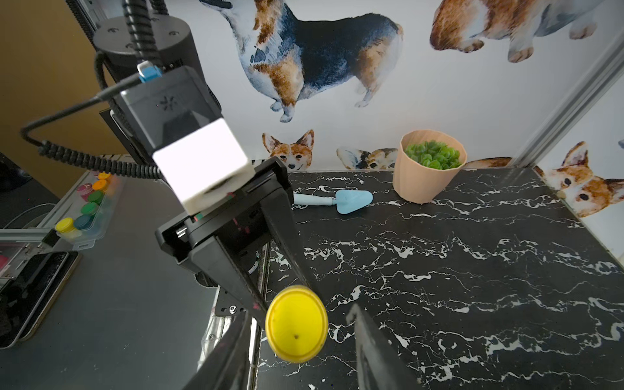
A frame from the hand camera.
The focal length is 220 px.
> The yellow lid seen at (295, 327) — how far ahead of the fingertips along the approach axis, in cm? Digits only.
1.0
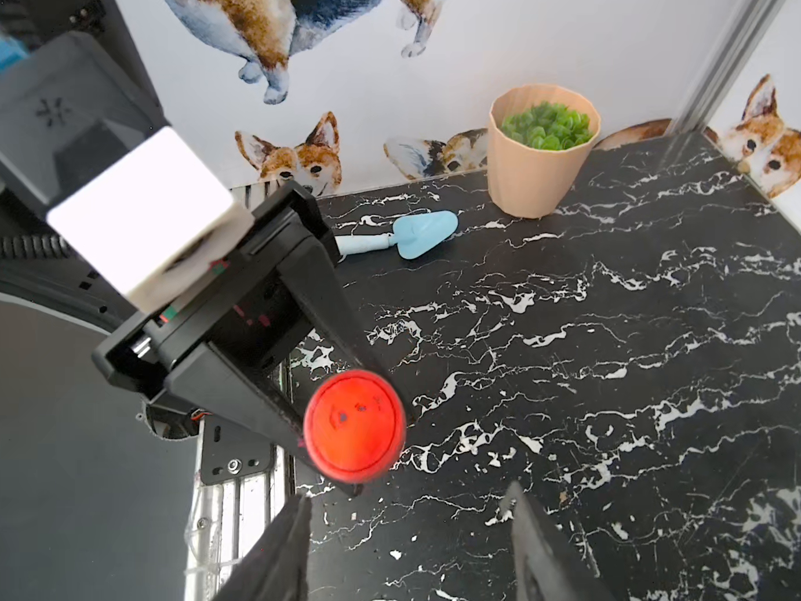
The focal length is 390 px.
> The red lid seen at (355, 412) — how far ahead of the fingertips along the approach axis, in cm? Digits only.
3.5
